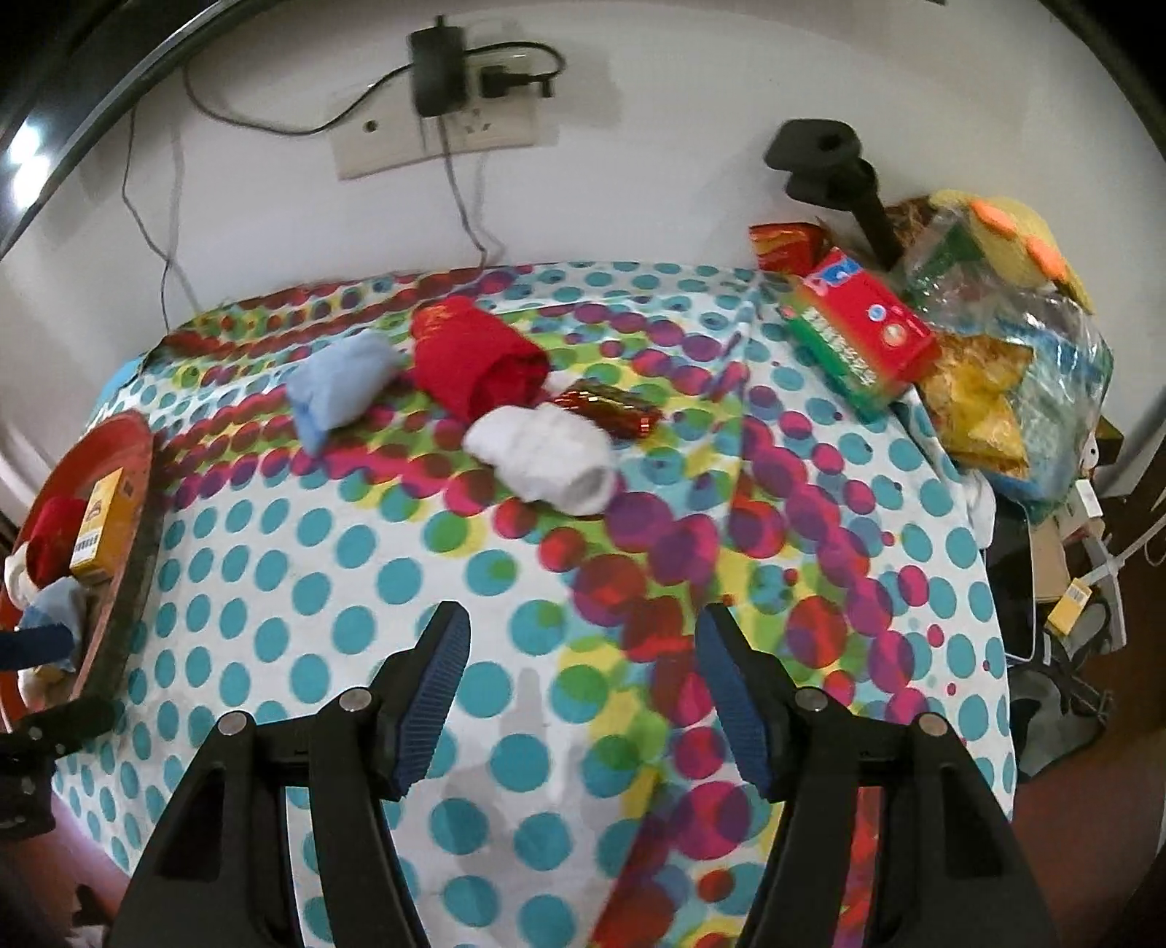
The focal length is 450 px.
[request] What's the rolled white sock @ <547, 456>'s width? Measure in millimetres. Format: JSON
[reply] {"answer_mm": 44}
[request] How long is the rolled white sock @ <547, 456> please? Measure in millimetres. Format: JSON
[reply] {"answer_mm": 69}
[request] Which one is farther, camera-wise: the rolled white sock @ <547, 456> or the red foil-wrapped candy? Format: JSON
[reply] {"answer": "red foil-wrapped candy"}
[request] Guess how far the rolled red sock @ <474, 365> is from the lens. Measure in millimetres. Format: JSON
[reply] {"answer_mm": 204}
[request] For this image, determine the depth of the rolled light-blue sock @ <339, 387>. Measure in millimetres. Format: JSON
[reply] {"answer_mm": 221}
